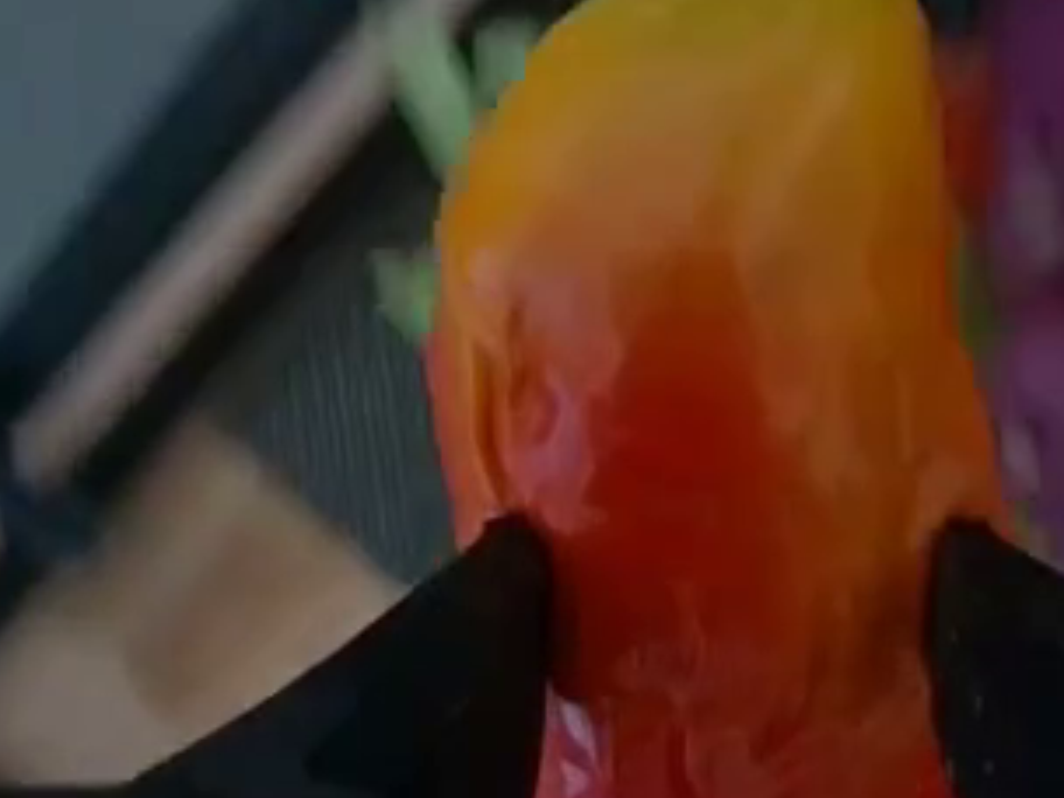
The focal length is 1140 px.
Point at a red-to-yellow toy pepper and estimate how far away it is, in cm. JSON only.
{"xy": [708, 411], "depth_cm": 10.0}
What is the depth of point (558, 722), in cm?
10.6
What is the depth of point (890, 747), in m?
0.108
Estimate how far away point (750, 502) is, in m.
0.101
